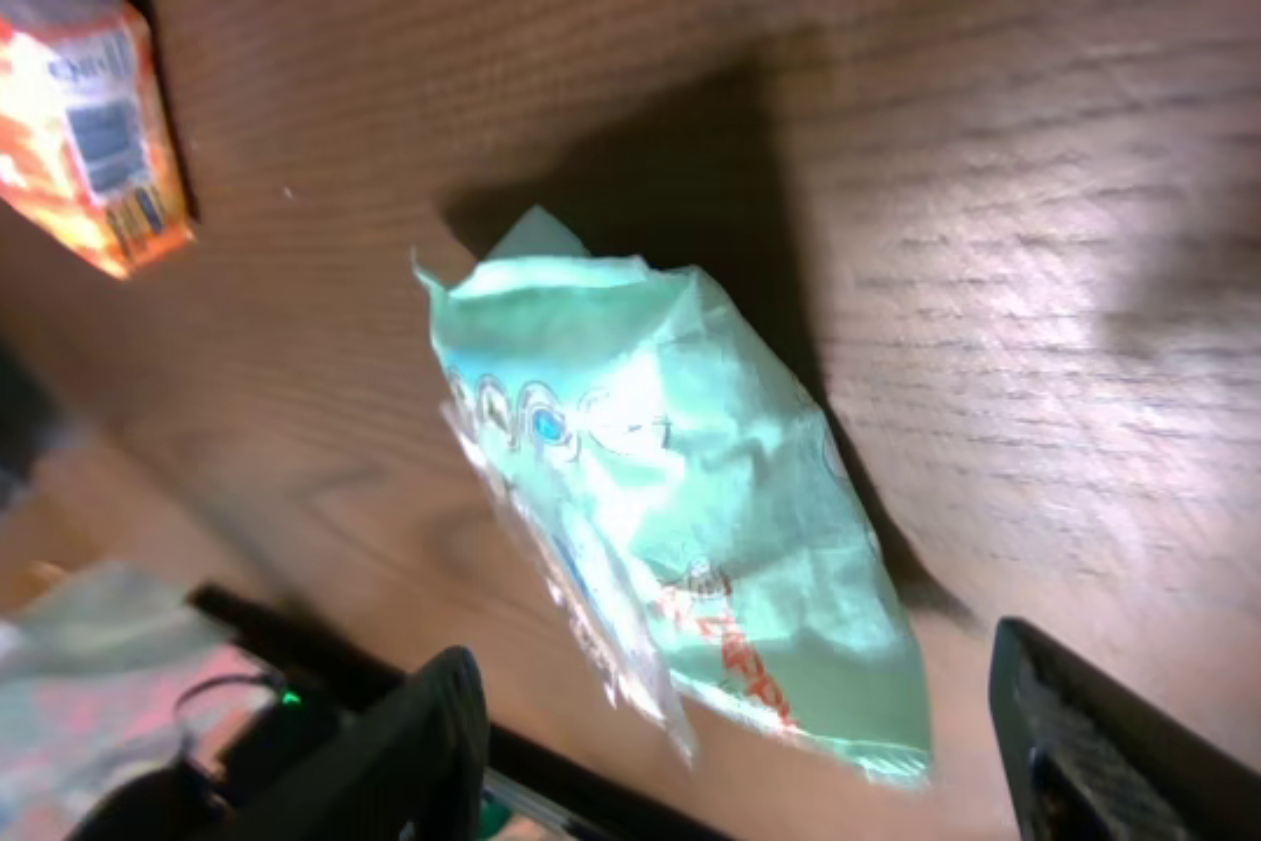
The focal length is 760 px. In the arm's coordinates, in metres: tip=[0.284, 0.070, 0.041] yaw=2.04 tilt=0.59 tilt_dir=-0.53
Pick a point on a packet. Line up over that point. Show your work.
Packet: at (641, 428)
Spot straight below the gripper: (877, 430)
Gap right in the picture ≈ -0.025 m
Gap up in the picture ≈ 0.015 m
Picture right, in the arm's axes = (cos(yaw), sin(yaw)) = (cos(2.04), sin(2.04)) = (-0.452, 0.892)
Picture up, in the arm's axes = (-sin(yaw), cos(yaw)) = (-0.892, -0.452)
Move = gap right × picture right + gap up × picture up = -0.025 × (-0.452, 0.892) + 0.015 × (-0.892, -0.452) = (-0.002, -0.029) m
Goal = tip + move = (0.284, 0.070) + (-0.002, -0.029) = (0.282, 0.041) m
Length of the move = √((-0.002)² + (-0.029)²) = 0.029 m
Already lined up (within 0.02 m)? 0.029 ≥ 0.02, so no
